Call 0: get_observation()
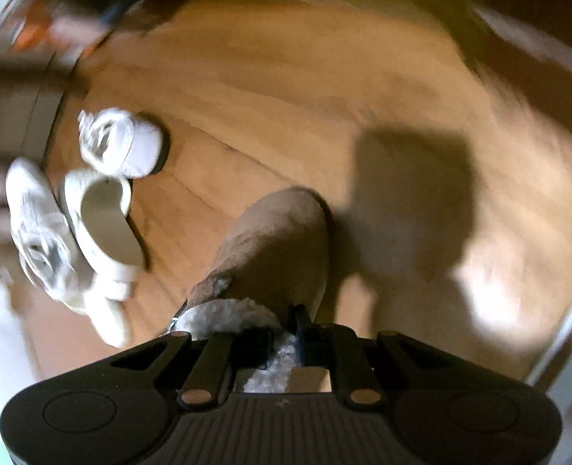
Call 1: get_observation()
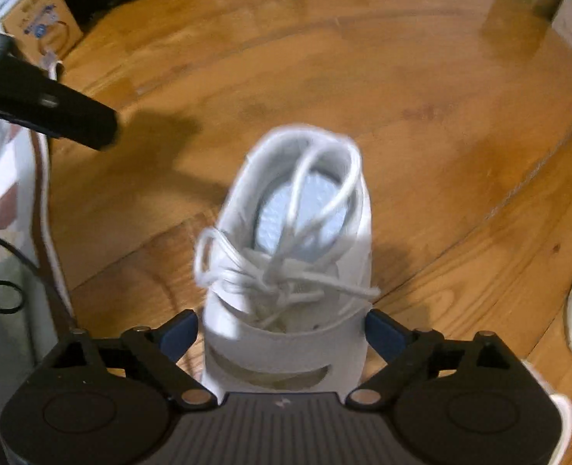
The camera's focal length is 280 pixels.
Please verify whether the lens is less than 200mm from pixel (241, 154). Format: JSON {"answer": false}
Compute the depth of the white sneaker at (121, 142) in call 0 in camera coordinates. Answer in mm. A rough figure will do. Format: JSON {"answer_mm": 303}
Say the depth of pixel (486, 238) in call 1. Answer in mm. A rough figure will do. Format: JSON {"answer_mm": 252}
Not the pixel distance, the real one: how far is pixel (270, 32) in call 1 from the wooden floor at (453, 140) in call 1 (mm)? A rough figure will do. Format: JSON {"answer_mm": 299}
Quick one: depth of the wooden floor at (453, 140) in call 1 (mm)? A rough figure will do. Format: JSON {"answer_mm": 292}
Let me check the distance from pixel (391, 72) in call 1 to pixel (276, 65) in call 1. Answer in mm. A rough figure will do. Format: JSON {"answer_mm": 153}
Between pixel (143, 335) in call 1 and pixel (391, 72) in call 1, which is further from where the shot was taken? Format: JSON {"answer": "pixel (391, 72) in call 1"}
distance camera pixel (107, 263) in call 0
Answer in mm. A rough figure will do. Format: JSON {"answer_mm": 314}
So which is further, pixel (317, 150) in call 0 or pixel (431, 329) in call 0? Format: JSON {"answer": "pixel (317, 150) in call 0"}
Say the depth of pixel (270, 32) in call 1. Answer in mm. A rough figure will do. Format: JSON {"answer_mm": 359}
